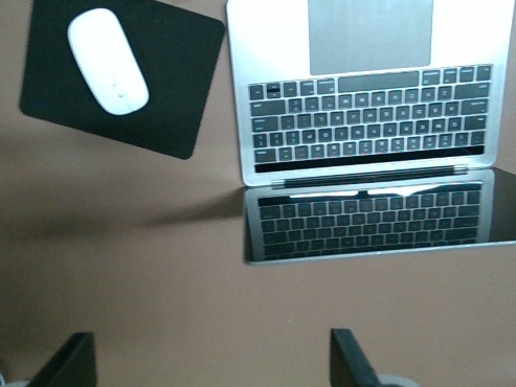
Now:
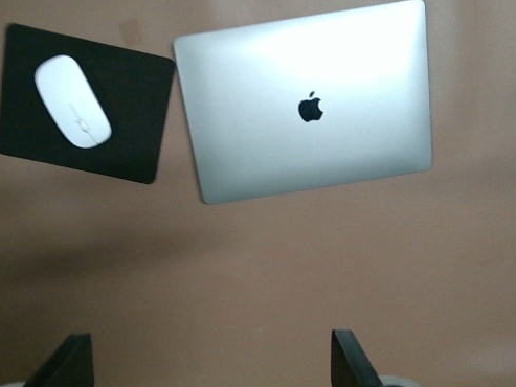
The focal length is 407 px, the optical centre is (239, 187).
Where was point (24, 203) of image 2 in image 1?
[47, 171]
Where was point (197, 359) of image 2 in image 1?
[220, 347]
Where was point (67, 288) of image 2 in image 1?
[88, 264]
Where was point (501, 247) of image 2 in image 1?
out of view
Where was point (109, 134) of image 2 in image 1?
[146, 101]
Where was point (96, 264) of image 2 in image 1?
[121, 241]
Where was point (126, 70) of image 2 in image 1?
[170, 30]
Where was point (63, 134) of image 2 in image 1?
[95, 98]
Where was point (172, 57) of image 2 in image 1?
[223, 19]
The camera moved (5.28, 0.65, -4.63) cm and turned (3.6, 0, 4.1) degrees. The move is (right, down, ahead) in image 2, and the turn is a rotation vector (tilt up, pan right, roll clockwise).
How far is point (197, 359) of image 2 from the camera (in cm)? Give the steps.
Same point in image 1: (220, 347)
Lens distortion: small
With the camera's turn undone = (220, 347) rotated by (-3.6, 0, -4.1) degrees = (232, 378)
Parallax in x = 232 - 197 = 35 px
Pixels from centre = 232 - 239 = -7 px
Depth = (focal length * move right - pixels from centre * move ahead) / parallax = (407 * 5.28 - (-7) * (-4.63)) / 35 = (2148.96 - 32.41) / 35 = 2116.55 / 35 = 60.5 cm
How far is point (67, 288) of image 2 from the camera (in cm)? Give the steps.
Same point in image 1: (88, 264)
Lens distortion: small
With the camera's turn undone = (88, 264) rotated by (-3.6, 0, -4.1) degrees = (93, 302)
Parallax in x = 93 - 67 = 26 px
Pixels from centre = 93 - 239 = -146 px
Depth = (focal length * move right - pixels from centre * move ahead) / parallax = (407 * 5.28 - (-146) * (-4.63)) / 26 = (2148.96 - 675.98) / 26 = 1472.98 / 26 = 56.7 cm
